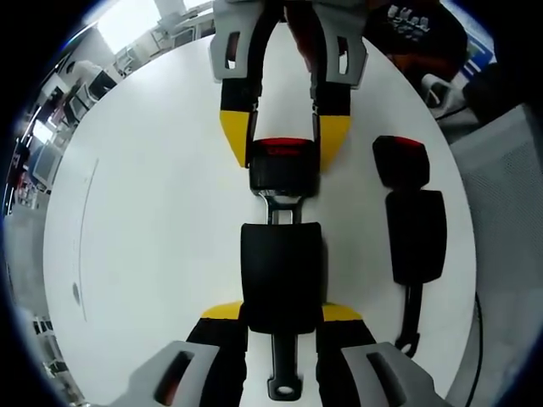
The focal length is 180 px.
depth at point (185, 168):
16.1 cm
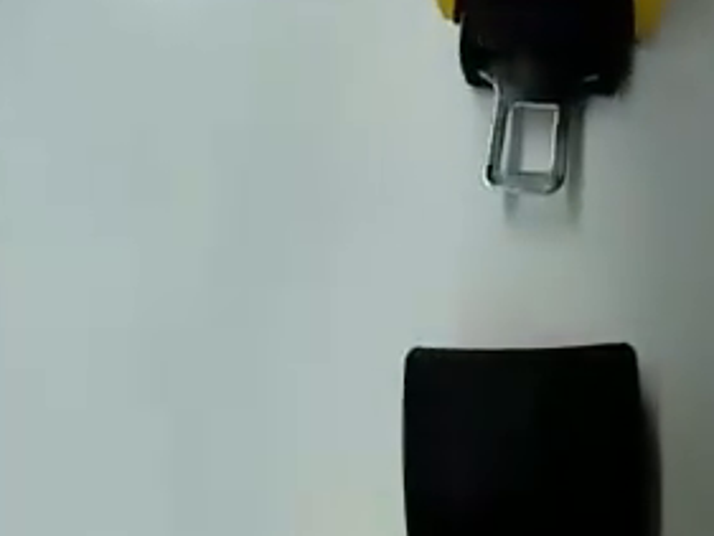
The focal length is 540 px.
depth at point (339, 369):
15.4 cm
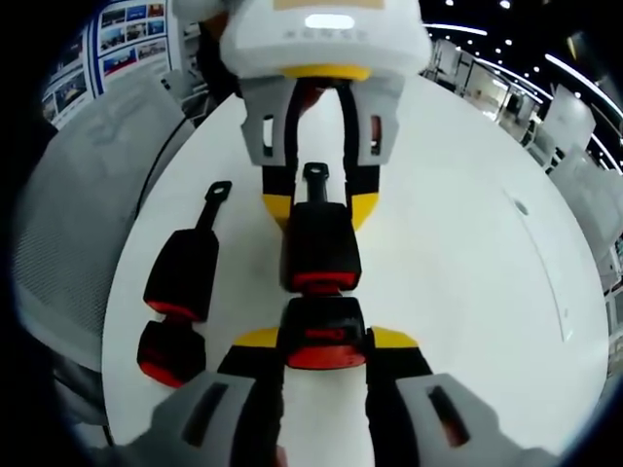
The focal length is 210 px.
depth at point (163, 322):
10.8 cm
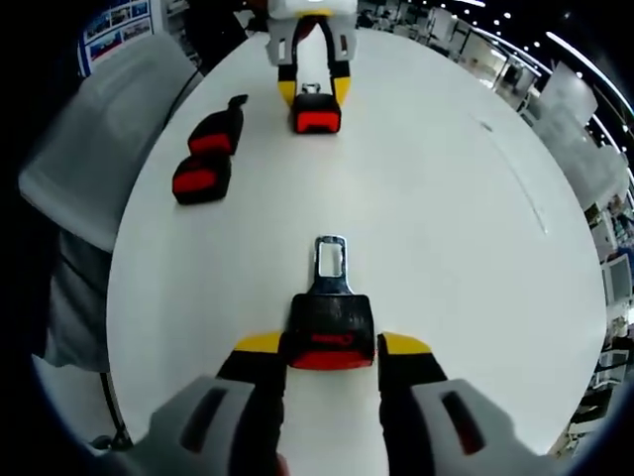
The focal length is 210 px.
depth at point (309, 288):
14.6 cm
